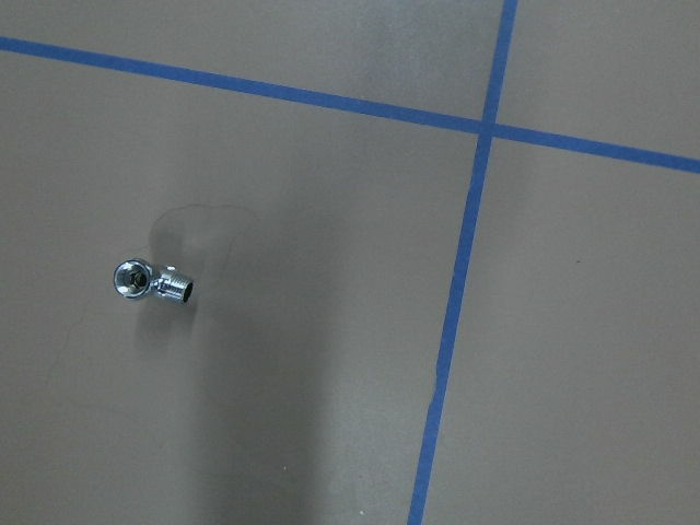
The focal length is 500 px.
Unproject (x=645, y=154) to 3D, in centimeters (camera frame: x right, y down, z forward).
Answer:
(21.4, -7.7, 36.4)

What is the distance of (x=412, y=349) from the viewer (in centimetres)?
36.7

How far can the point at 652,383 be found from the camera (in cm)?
36.2

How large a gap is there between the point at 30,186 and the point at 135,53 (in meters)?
0.127

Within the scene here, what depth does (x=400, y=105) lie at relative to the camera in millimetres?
370

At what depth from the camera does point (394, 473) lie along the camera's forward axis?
0.366 metres

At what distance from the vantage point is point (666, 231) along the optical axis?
36.3cm

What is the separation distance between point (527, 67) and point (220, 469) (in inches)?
14.59

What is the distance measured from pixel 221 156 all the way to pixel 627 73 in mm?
303

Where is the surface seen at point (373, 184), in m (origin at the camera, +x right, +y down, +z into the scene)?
(0.017, -0.056, 0.369)

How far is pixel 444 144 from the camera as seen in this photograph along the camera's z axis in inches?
14.51

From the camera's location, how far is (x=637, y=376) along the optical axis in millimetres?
363

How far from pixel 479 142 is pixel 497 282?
103 millimetres

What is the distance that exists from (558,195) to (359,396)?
20.6cm

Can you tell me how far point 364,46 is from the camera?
371 mm

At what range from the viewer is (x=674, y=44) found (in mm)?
366

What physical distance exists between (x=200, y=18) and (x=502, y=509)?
16.64 inches

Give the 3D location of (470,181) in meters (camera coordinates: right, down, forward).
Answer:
(0.088, -0.058, 0.368)
